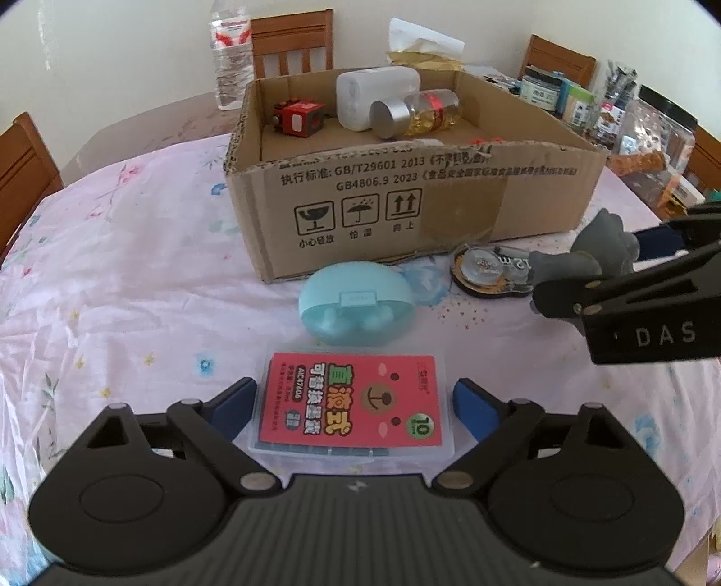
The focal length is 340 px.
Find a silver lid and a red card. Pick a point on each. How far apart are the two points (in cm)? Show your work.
Silver lid: pixel (389, 115), depth ~ 26.7 cm
Red card: pixel (321, 399), depth ~ 14.1 cm
Gap in the image plane ~ 21.5 cm
Depth gap = 26.7 - 14.1 = 12.6 cm
Distance = sqrt(gap in the image plane**2 + depth gap**2) = sqrt(21.5**2 + 12.6**2) = 24.9 cm
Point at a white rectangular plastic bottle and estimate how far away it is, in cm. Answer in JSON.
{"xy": [359, 88], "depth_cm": 27.2}
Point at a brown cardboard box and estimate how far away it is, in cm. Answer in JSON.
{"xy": [331, 196], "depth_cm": 15.9}
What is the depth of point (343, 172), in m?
0.149
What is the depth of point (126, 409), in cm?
7.9
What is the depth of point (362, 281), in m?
0.168
